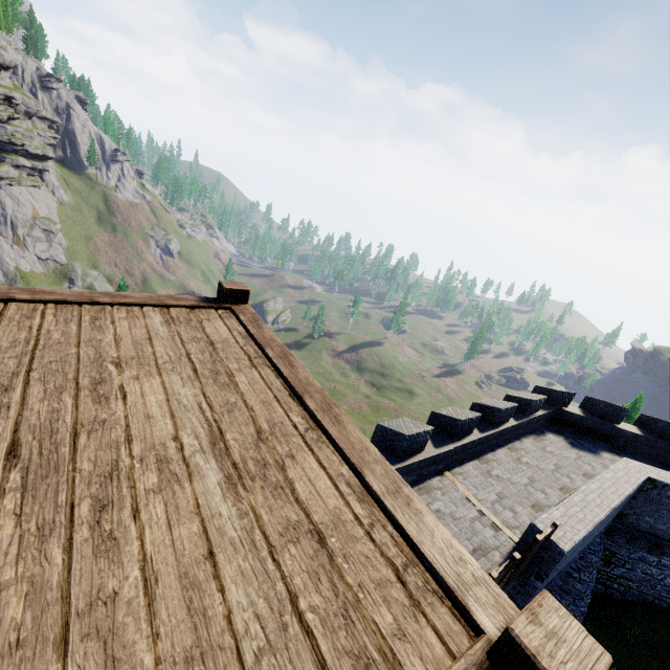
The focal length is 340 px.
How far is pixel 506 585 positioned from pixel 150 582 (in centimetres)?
1037

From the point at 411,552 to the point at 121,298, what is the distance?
3.35 meters

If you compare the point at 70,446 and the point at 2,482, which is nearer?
the point at 2,482

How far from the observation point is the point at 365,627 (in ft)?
4.44

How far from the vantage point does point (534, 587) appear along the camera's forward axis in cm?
970

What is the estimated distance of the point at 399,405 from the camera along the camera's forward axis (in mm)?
68438

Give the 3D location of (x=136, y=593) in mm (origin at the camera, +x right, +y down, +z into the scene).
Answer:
(-746, 970, 1260)

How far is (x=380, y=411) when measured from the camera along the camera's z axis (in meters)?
64.9

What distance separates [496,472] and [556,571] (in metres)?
3.37

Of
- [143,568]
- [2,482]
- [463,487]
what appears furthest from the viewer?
[463,487]

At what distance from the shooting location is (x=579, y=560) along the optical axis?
15055 millimetres

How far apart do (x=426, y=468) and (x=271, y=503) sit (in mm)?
10944

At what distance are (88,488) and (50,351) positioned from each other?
1358 millimetres

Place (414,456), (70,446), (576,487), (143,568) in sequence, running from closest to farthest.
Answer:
(143,568) → (70,446) → (414,456) → (576,487)

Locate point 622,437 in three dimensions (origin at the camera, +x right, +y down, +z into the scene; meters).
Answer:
(14.94, 5.31, 17.42)

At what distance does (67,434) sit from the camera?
1809 mm

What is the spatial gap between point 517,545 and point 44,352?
12436mm

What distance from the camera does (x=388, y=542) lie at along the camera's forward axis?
172 centimetres

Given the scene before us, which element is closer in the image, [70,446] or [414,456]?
[70,446]

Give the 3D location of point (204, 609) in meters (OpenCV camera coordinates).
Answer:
(-0.49, 1.04, 1.27)

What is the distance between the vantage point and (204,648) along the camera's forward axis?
3.83 feet

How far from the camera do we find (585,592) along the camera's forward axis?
15.1 m
